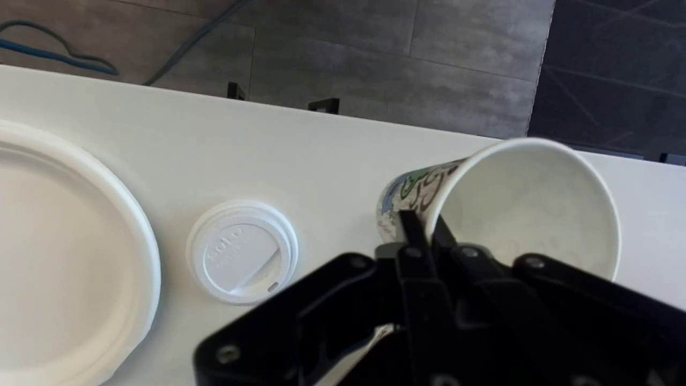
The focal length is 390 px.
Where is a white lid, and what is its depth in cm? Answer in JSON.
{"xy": [242, 252], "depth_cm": 32.1}
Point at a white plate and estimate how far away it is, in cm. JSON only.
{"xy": [64, 258], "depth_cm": 30.7}
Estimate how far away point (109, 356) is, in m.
0.312
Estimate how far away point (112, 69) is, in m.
1.037
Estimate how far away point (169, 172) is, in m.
0.313
